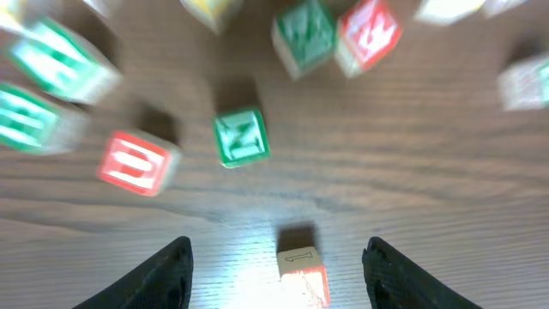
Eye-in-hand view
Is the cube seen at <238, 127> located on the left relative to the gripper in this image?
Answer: Yes
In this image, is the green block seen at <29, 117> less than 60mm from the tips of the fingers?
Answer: No
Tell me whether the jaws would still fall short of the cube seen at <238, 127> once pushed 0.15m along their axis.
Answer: No
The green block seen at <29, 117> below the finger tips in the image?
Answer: No
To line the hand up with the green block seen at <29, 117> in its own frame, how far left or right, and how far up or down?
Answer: 136mm to the left, 24mm up
